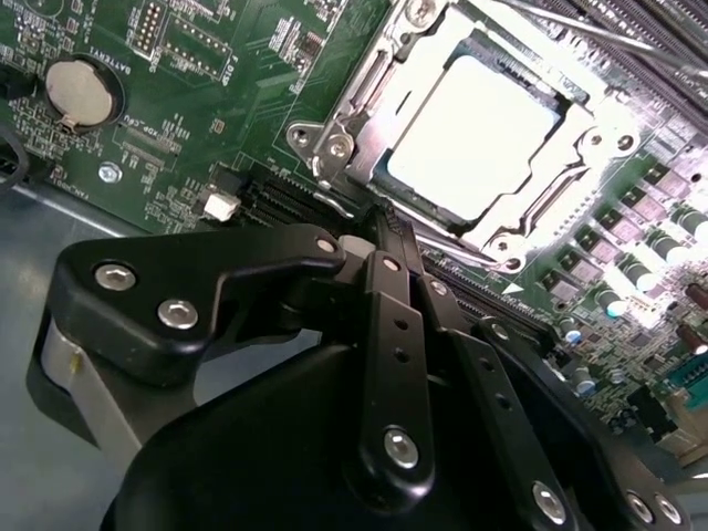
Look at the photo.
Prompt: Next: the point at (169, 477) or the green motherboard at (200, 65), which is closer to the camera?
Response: point at (169, 477)

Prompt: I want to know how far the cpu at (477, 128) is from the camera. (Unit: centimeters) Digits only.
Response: 13.8

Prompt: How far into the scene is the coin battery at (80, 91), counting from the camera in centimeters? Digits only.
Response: 13.6

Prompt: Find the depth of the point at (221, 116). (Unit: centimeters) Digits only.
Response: 14.6

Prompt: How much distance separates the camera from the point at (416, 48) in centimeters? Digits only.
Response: 12.8

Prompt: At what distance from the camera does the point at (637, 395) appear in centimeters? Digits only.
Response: 20.8

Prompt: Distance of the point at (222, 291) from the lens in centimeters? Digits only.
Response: 8.4

